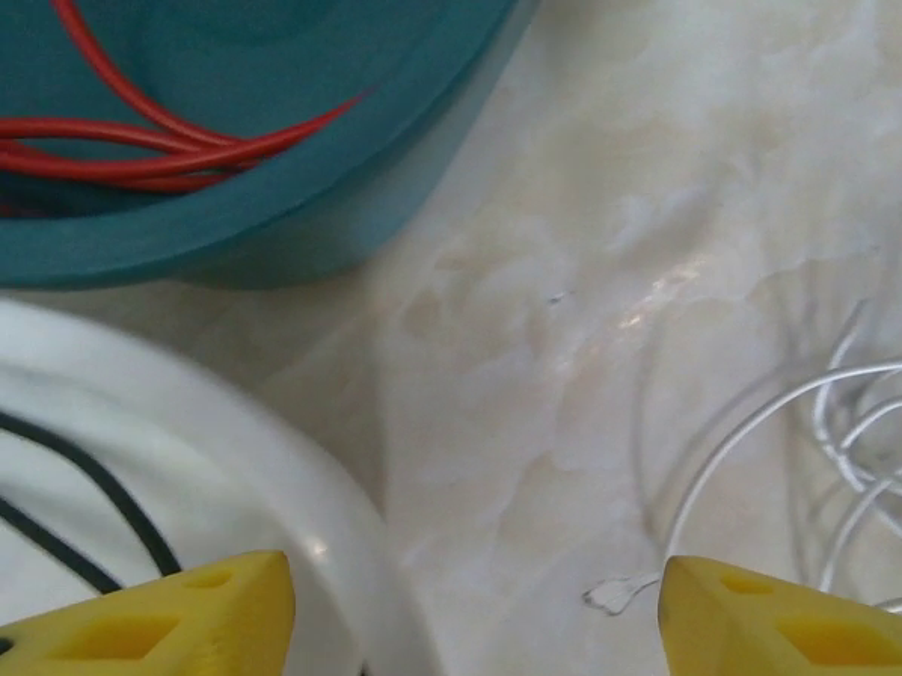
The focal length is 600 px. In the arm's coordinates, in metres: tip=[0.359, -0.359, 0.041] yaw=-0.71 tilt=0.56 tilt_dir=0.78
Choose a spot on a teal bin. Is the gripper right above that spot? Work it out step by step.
Teal bin: at (239, 67)
Where the gripper would land: (471, 554)
Error right in the picture ≈ -0.047 m
Error up in the picture ≈ 0.096 m
Picture right, in the arm's axes = (cos(yaw), sin(yaw)) = (cos(-0.71), sin(-0.71)) = (0.758, -0.652)
Picture up, in the arm's axes = (-sin(yaw), cos(yaw)) = (0.652, 0.758)
Move = error right · picture right + error up · picture up = -0.047 · (0.758, -0.652) + 0.096 · (0.652, 0.758) = (0.027, 0.103) m
New position = tip + move = (0.359, -0.359) + (0.027, 0.103) = (0.386, -0.256) m
Distance to move = √(0.027² + 0.103²) = 0.106 m
Lined up (within 0.02 m)? 0.106 ≥ 0.02, so no
